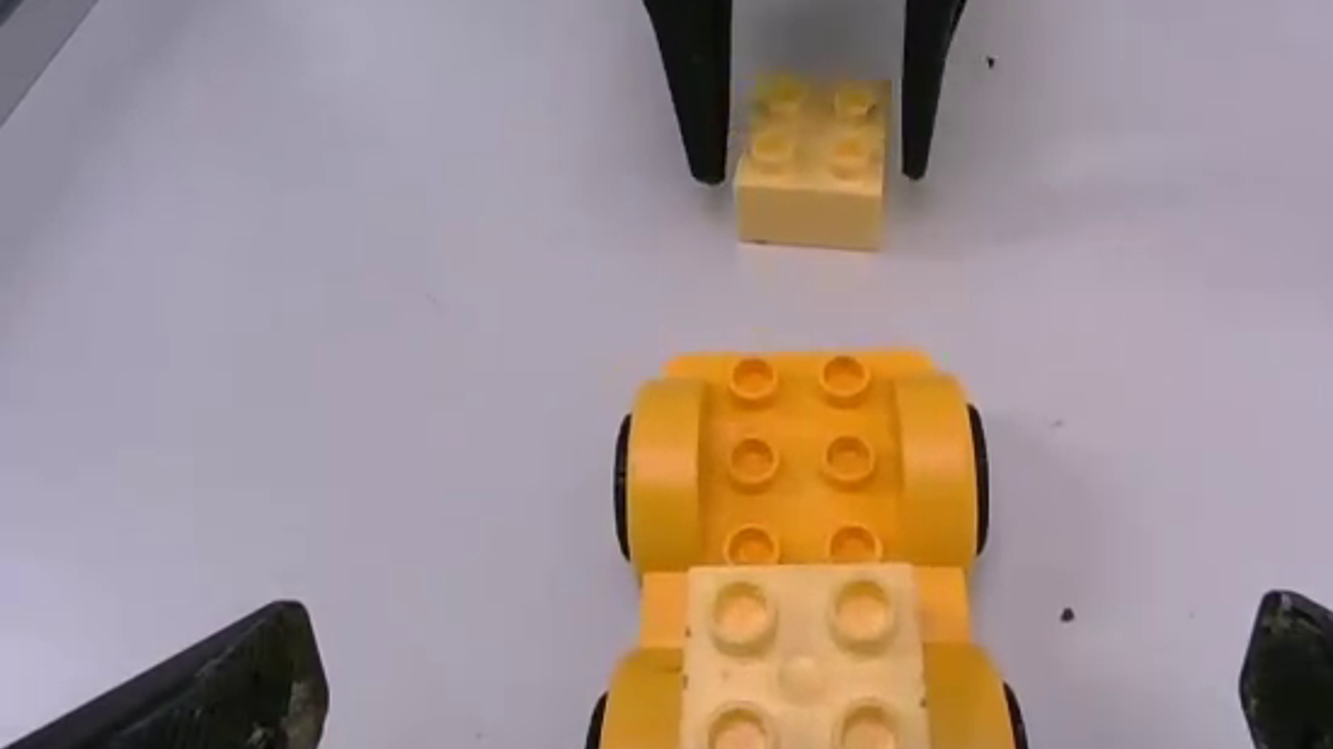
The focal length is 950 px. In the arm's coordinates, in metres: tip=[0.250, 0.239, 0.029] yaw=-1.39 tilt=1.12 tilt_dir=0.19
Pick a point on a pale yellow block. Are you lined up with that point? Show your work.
Pale yellow block: at (805, 735)
Where the gripper would land if lowered vertically: (791, 727)
Offset right in the picture ≈ 0.002 m
Offset up in the picture ≈ 0.000 m
Picture right, in the arm's axes = (cos(yaw), sin(yaw)) = (cos(-1.39), sin(-1.39)) = (0.180, -0.984)
Picture up, in the arm's axes = (-sin(yaw), cos(yaw)) = (0.984, 0.180)
Move = offset right × picture right + offset up × picture up = 0.002 × (0.180, -0.984) + 0.000 × (0.984, 0.180) = (0.000, -0.002) m
Target = tip + move = (0.250, 0.239) + (0.000, -0.002) = (0.250, 0.237) m
Length of the move = √(0.000² + (-0.002)²) = 0.002 m
Lined up (within 0.02 m)? 0.002 < 0.02, so yes
